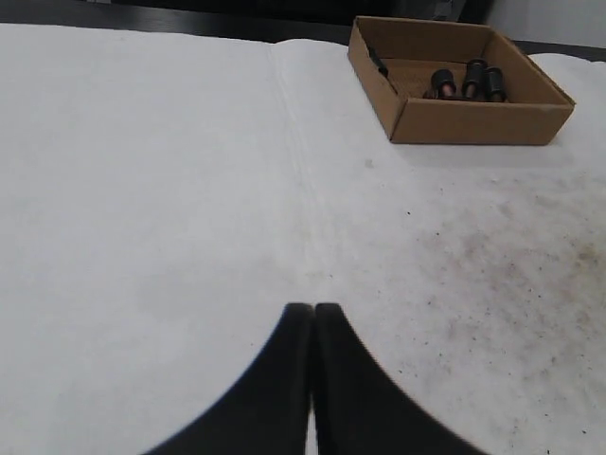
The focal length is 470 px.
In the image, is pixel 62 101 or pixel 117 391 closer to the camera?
pixel 117 391

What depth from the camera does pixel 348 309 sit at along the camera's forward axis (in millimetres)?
260

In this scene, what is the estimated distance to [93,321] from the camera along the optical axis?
0.232 metres

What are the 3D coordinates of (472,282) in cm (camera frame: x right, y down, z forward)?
(10.4, 4.6, 28.9)

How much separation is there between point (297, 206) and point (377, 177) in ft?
0.236

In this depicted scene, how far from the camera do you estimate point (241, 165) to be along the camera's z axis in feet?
1.100

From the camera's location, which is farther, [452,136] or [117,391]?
[452,136]

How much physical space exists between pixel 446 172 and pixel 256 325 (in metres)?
0.204

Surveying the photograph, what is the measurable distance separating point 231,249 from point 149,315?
0.061 m

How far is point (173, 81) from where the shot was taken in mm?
400

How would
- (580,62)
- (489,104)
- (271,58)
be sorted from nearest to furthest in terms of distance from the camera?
(489,104) < (271,58) < (580,62)

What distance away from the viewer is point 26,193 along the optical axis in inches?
11.21

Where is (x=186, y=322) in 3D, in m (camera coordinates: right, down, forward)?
(-0.060, 0.059, 0.239)

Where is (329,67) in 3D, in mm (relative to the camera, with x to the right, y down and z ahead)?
(25, -137, 460)

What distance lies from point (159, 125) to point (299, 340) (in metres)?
0.293

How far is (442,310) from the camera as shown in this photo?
27.0cm

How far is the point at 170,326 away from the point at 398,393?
181mm

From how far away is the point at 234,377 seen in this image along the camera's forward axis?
22.2 cm

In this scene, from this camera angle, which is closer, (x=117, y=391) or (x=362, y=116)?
(x=117, y=391)

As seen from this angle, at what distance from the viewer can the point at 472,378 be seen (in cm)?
24.2

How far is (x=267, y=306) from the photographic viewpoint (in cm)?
25.3

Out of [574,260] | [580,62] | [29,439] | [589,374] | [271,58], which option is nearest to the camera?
[29,439]

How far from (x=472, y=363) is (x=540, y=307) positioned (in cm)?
6.8
